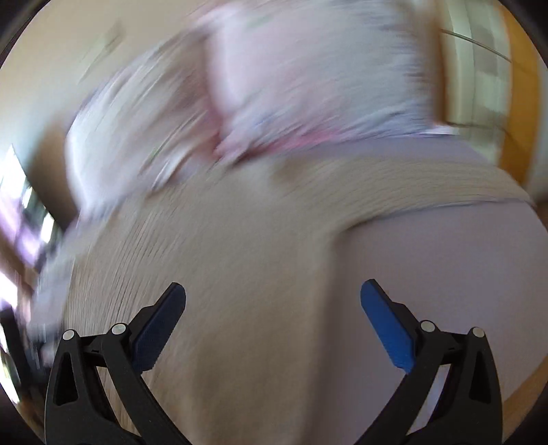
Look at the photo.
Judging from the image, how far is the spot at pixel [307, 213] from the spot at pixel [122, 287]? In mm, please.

277 millimeters

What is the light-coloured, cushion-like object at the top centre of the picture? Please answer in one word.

Pillow

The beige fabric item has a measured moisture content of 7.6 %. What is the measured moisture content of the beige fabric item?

The measured moisture content of the beige fabric item is 7.6 %.

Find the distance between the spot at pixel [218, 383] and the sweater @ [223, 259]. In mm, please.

133 millimeters

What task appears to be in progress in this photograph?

Handling cloth on a bed

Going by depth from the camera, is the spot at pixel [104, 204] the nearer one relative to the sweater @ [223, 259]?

no

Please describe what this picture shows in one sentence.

A gripper with two black fingers and blue inner pads is positioned over a lavender surface on which a beige fabric item is spread, with pale pillows behind it.

